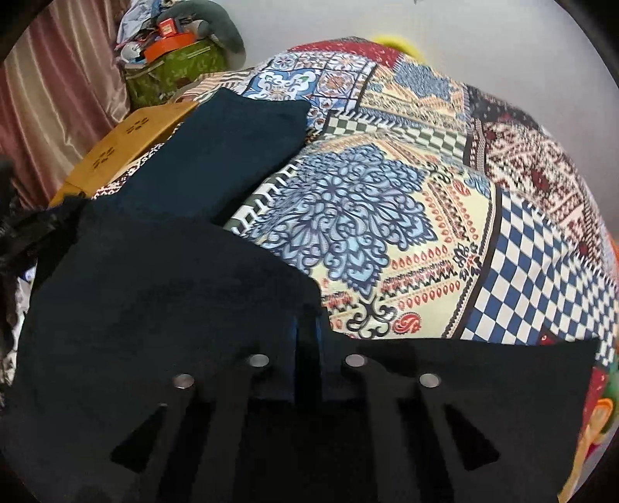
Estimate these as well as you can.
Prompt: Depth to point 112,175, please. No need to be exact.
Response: 0.38 m

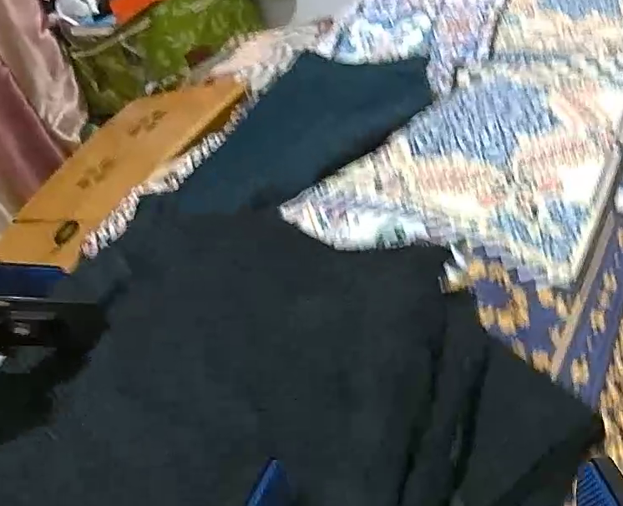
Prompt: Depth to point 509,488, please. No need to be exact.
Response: 0.13 m

